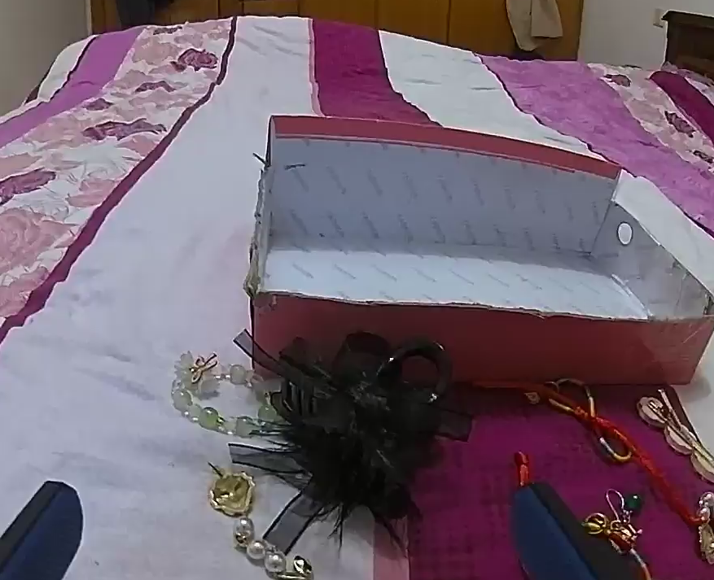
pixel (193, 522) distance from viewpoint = 154 mm
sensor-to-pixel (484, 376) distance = 230 mm
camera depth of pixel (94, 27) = 2587 mm
